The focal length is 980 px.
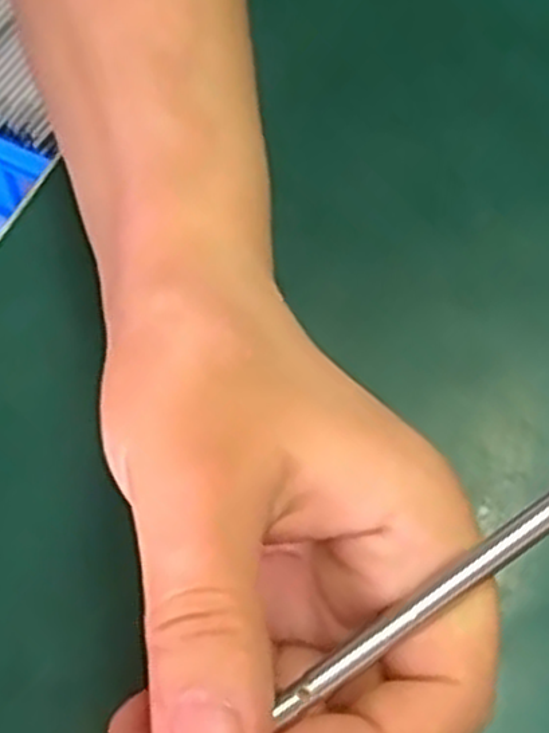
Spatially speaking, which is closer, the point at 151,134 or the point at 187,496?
the point at 187,496

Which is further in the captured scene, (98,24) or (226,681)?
(98,24)

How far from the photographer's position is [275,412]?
17.8 centimetres

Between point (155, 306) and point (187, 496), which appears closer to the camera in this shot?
point (187, 496)

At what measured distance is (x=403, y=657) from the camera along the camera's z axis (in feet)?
0.554

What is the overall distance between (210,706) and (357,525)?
0.142ft

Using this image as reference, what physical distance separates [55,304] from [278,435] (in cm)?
11.3

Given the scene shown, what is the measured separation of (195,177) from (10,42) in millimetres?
739

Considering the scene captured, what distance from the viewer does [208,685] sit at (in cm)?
15.3

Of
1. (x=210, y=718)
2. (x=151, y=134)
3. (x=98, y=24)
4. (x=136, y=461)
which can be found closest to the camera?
(x=210, y=718)

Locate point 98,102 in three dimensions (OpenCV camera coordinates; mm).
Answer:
(-41, -62, 242)

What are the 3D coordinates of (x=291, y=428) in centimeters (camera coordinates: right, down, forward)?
(0.3, 1.2, 17.8)

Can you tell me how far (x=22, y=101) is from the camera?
2.909 ft

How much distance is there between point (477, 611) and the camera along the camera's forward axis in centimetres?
16.9

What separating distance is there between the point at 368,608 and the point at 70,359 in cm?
12.2

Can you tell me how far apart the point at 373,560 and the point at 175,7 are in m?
0.145

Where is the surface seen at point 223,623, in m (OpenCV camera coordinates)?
(-0.008, 0.042, 0.156)

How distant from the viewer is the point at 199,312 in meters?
0.184

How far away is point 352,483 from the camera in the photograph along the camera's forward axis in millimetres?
177

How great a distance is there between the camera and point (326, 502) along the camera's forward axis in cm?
17.7

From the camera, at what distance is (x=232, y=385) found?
0.177 m

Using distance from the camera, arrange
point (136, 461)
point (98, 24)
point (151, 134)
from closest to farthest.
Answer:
point (136, 461) → point (151, 134) → point (98, 24)
